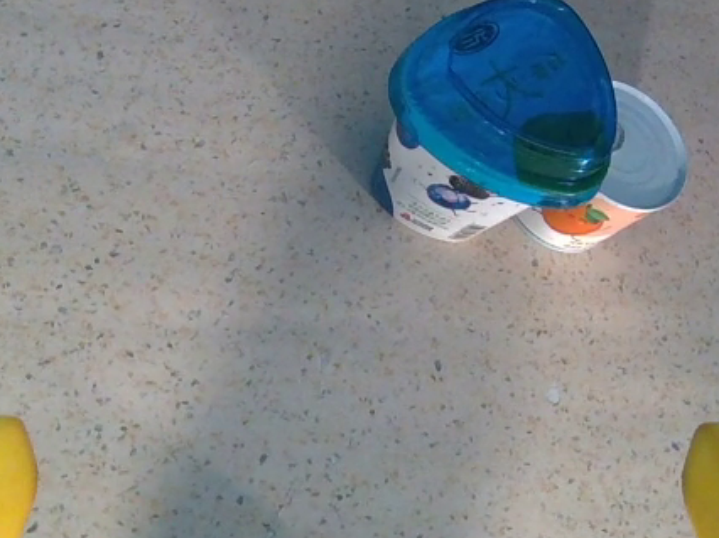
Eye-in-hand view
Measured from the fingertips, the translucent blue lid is 7.6 inches away.
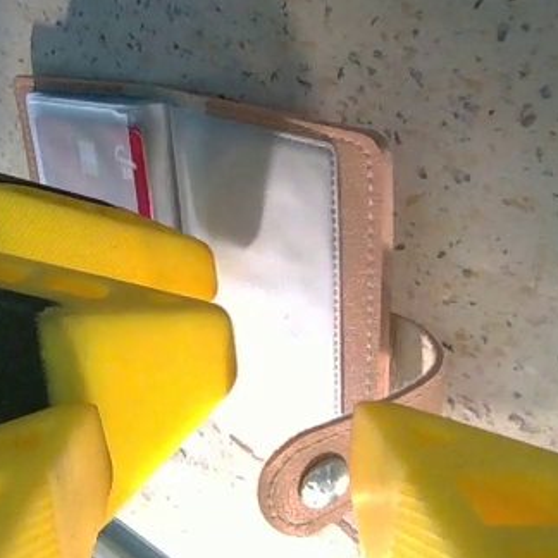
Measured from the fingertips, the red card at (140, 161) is 4.2 inches away.
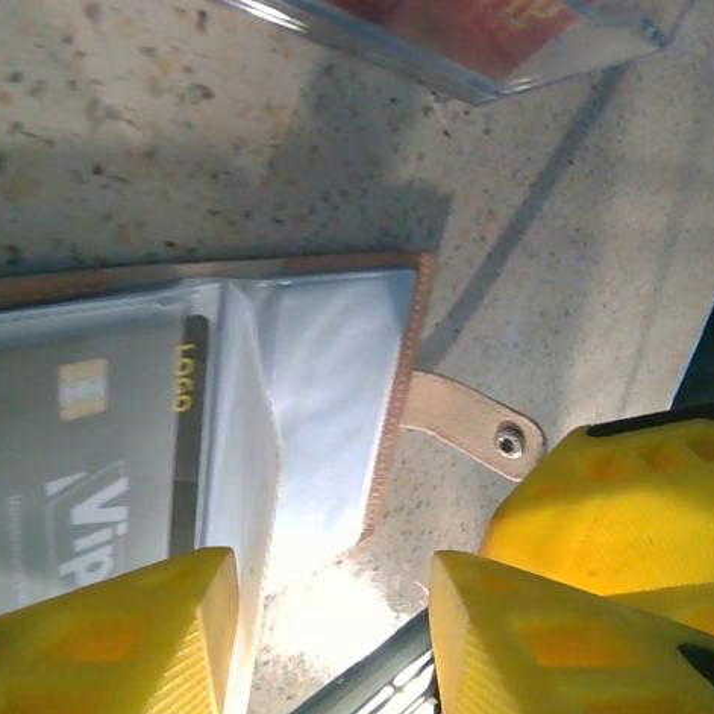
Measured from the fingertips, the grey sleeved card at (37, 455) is 2.2 inches away.
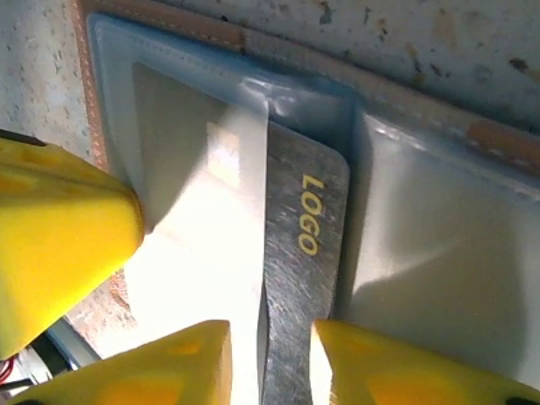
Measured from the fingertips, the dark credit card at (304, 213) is 1.0 inches away.
